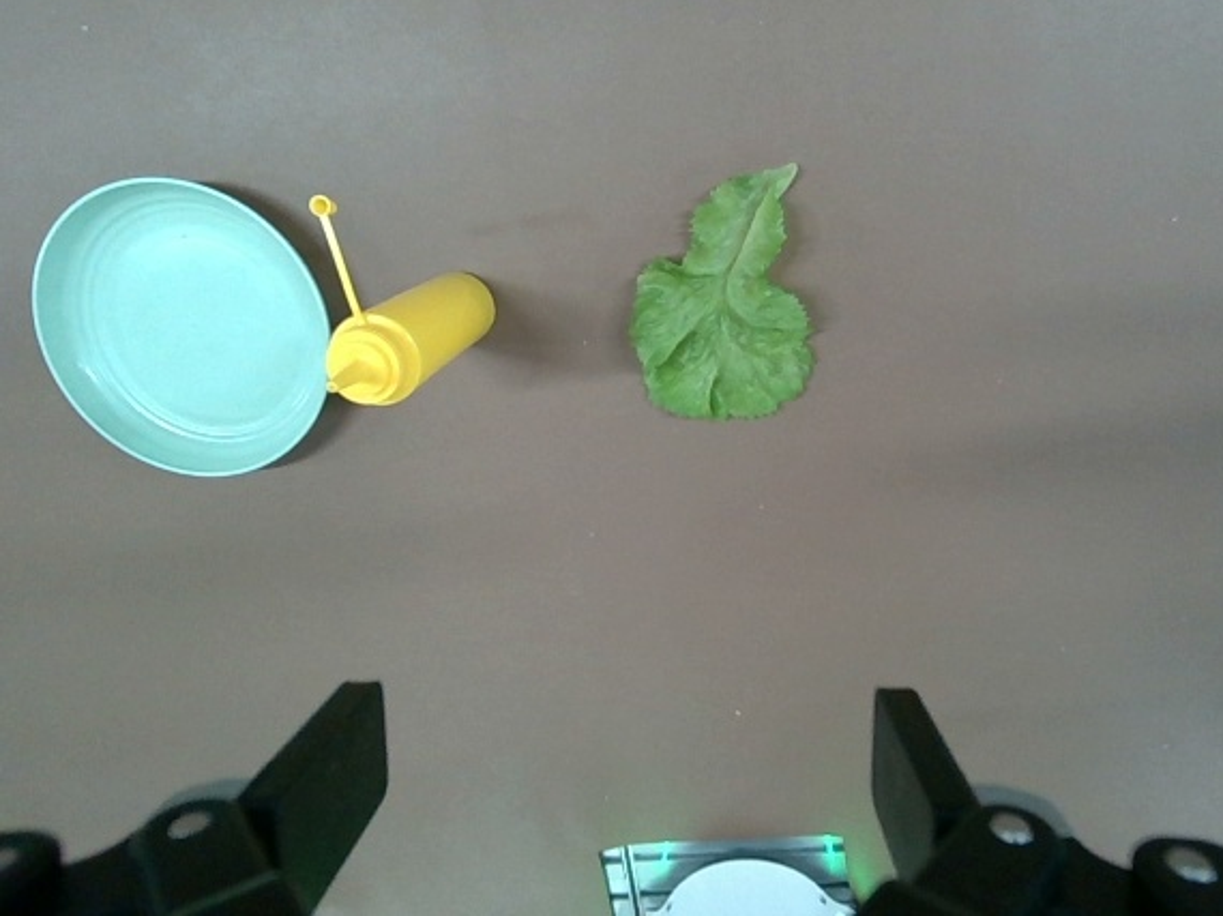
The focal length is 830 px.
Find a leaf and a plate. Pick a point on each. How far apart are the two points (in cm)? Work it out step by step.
Leaf: at (717, 335), depth ≈ 53.1 cm
Plate: at (179, 309), depth ≈ 55.1 cm
Difference across the image ≈ 36.0 cm
Depth difference = 55.1 − 53.1 = 2.0 cm
Straight-line distance = √(difference across the image² + depth difference²) = √(36.0² + 2.0²) = 36.1 cm
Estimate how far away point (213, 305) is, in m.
0.549
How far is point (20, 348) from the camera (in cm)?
57.5
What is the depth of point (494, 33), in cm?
49.4
